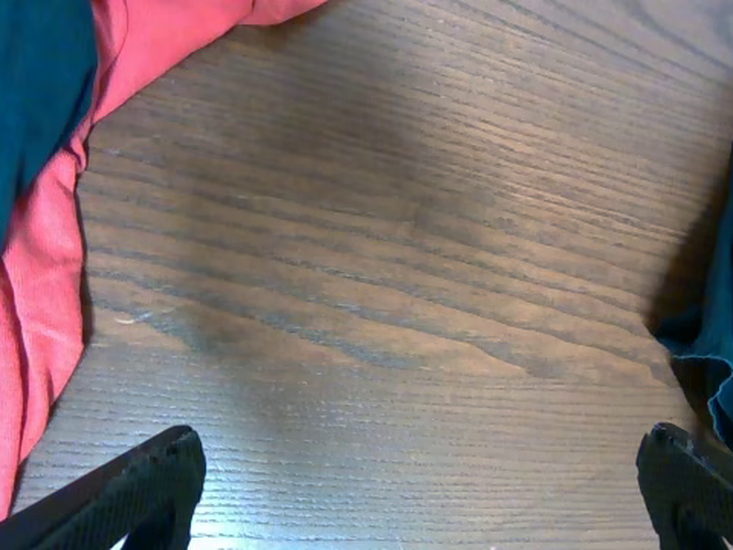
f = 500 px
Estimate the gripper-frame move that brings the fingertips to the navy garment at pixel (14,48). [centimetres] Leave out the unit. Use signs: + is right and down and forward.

-14.1, -6.8, 11.5

